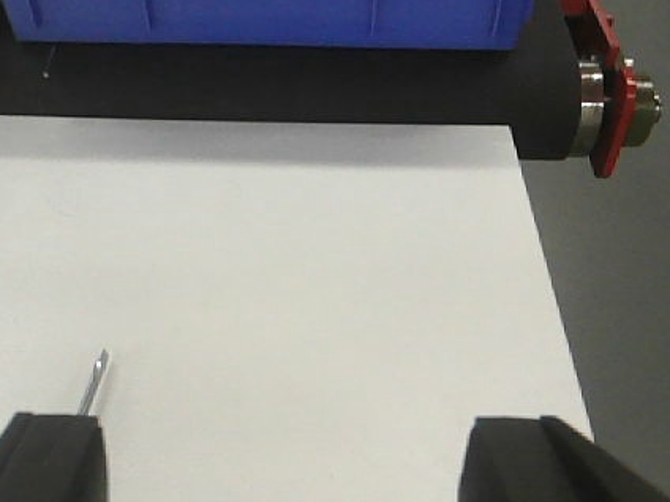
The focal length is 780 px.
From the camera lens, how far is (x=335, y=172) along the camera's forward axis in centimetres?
61.8

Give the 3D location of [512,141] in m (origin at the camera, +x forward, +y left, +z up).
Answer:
(0.676, -0.150, 0.093)

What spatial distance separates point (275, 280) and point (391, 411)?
0.423ft

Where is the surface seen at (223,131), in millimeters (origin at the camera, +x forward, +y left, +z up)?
(662, 94, 101)

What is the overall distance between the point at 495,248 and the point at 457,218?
39 millimetres

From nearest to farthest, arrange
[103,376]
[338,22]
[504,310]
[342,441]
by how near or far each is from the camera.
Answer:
[342,441] → [103,376] → [504,310] → [338,22]

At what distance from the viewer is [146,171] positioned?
2.029 ft

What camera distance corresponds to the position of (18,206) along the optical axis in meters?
0.582

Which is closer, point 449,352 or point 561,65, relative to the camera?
point 449,352

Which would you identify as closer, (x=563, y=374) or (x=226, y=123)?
(x=563, y=374)

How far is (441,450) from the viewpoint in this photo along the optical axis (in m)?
0.426

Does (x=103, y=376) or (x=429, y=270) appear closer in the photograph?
(x=103, y=376)

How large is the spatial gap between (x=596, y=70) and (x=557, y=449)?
2.085 ft

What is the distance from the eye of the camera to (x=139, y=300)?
1.673 ft

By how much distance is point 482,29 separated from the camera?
2.187 ft

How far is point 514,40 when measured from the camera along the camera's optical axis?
2.212ft

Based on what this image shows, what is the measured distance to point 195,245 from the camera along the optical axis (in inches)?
21.70

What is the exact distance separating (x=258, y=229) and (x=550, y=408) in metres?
0.235

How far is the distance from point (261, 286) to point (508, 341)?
0.530 ft

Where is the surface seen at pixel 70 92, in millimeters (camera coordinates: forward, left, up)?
(675, 230, 138)

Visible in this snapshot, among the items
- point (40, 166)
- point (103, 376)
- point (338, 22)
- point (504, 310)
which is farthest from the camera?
point (338, 22)

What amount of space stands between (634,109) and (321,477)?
423 mm

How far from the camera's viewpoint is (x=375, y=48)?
2.266ft
